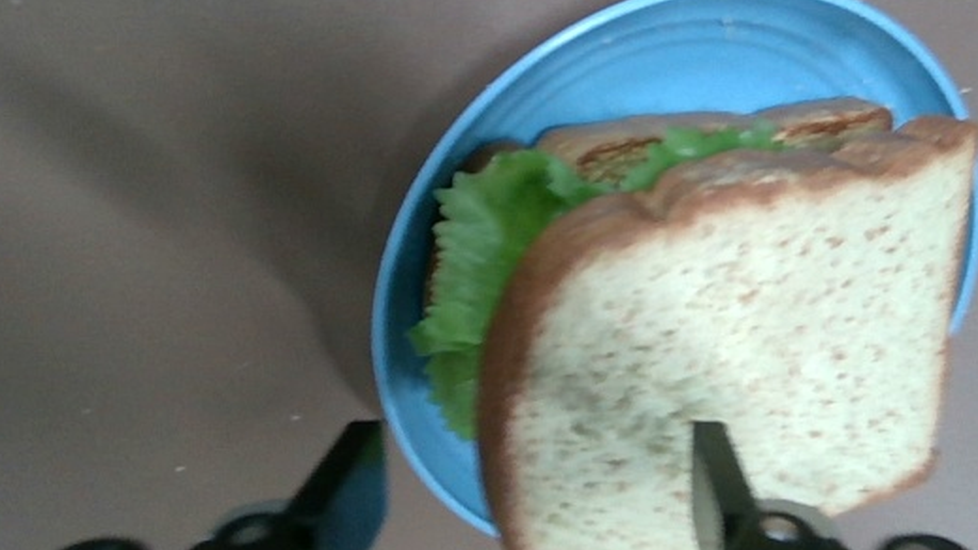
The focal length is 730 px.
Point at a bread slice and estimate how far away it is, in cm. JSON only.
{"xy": [767, 294], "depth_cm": 16.7}
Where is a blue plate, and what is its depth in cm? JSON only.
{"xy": [717, 44], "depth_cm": 21.0}
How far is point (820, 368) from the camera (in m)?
0.18
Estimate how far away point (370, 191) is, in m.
0.21
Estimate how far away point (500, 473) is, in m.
0.16
